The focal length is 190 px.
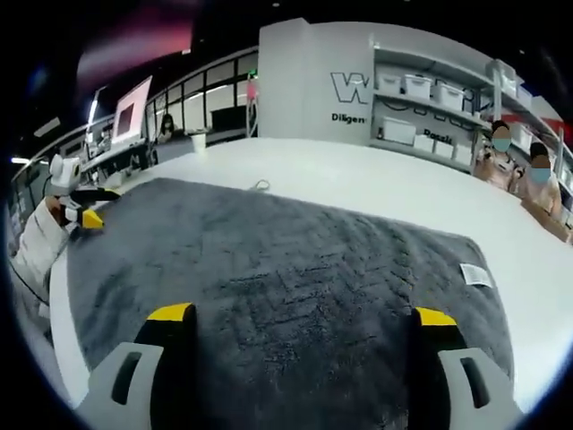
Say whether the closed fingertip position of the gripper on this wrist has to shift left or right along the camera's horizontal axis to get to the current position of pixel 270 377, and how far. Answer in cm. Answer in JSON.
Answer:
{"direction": "left", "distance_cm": 2.6}

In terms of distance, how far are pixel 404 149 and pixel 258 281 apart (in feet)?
7.22

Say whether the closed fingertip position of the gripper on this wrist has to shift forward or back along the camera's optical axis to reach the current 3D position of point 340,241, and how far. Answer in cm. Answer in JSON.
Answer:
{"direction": "forward", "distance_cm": 6.7}

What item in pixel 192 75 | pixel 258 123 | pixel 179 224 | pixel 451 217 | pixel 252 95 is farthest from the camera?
pixel 192 75

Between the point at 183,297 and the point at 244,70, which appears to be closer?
the point at 183,297

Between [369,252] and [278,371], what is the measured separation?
138 millimetres

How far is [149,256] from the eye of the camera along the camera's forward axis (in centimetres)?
16.4

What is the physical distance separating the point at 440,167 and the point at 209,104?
15.058 ft

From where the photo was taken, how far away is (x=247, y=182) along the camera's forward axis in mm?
358

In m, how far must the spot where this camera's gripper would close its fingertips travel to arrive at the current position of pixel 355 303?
0.03

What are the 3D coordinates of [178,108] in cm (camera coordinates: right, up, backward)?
(-327.6, 318.1, -380.0)

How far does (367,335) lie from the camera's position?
0.10m

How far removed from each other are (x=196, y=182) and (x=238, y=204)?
18.9cm

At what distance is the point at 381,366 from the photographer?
83mm

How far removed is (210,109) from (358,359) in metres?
4.77

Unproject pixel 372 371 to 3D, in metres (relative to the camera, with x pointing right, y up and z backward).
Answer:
(0.046, -0.090, -0.082)

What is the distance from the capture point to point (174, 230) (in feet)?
0.68

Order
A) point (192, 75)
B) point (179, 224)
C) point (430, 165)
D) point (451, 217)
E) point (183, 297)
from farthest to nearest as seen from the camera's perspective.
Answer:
point (192, 75) → point (430, 165) → point (451, 217) → point (179, 224) → point (183, 297)

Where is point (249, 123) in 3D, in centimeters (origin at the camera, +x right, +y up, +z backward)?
(-70.2, 149.3, -248.9)

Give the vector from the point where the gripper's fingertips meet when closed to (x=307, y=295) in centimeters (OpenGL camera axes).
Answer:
(-0.3, 0.0, -1.0)

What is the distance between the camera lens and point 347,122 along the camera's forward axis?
2.27 m

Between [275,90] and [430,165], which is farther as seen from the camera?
[275,90]

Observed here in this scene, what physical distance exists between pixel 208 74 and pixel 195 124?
1352mm

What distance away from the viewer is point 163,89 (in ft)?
11.65

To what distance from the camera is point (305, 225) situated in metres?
0.22

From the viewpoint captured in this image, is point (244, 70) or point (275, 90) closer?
point (275, 90)

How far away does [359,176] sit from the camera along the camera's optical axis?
401 mm
